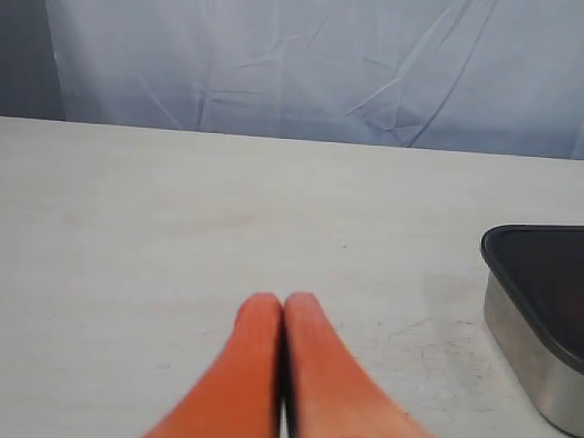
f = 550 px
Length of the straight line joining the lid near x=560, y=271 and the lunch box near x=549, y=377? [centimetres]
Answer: 7.6 centimetres
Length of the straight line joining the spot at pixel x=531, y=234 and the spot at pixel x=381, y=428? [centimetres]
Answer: 37.7 centimetres
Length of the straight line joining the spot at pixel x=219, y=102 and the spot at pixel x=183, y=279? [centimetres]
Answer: 35.1 centimetres
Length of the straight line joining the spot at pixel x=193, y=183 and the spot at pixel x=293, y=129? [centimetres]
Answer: 21.9 centimetres
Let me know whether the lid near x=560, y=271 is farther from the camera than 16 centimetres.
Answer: Yes
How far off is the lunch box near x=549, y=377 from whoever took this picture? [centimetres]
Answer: 33.0 centimetres
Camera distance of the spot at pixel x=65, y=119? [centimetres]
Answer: 74.1 centimetres
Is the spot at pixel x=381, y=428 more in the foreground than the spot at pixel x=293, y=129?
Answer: Yes
